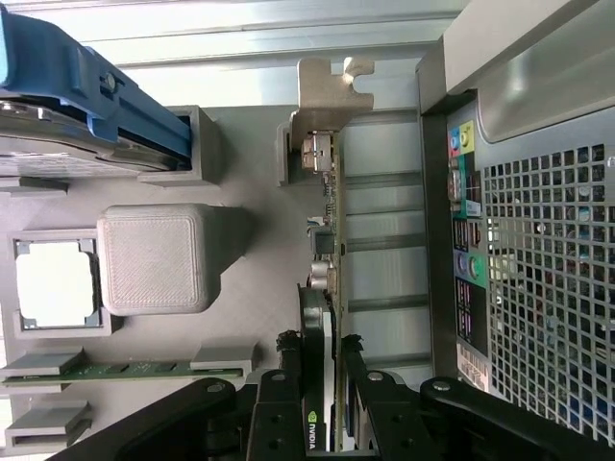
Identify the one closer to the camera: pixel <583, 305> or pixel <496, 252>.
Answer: Pixel <583, 305>
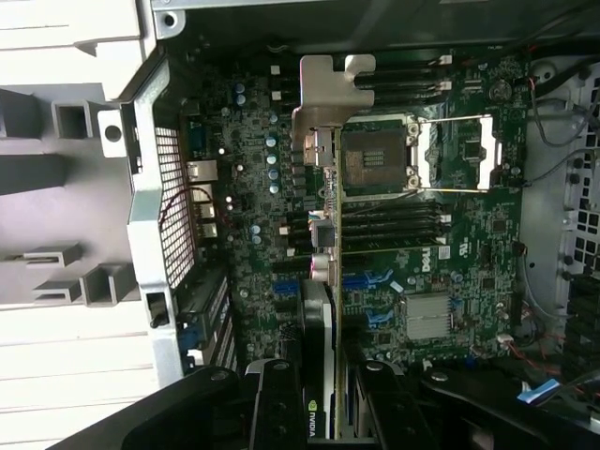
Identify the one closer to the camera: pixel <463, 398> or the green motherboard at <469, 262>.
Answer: Pixel <463, 398>
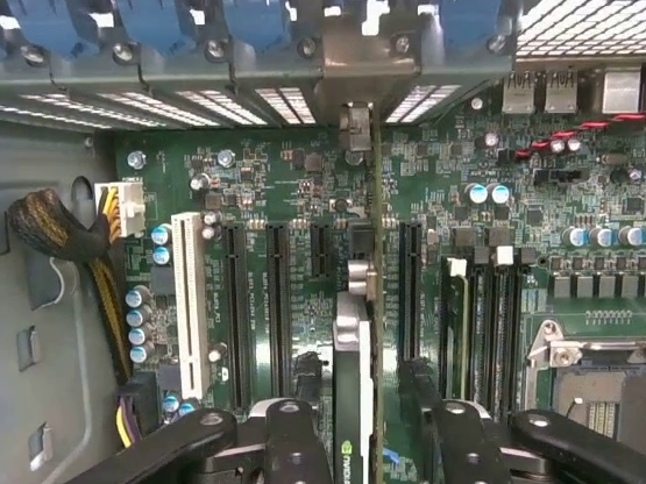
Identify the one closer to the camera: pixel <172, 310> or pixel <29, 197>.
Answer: Pixel <29, 197>
